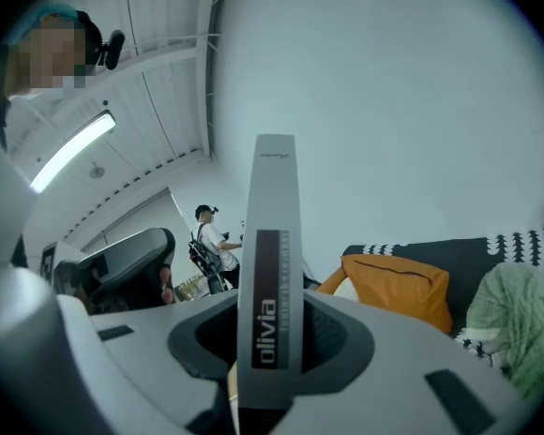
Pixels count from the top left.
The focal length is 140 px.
Please compare the book and point <235, 187> and say which is nearer to the camera.
Answer:
The book.
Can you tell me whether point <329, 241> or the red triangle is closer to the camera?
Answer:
Red triangle not found.
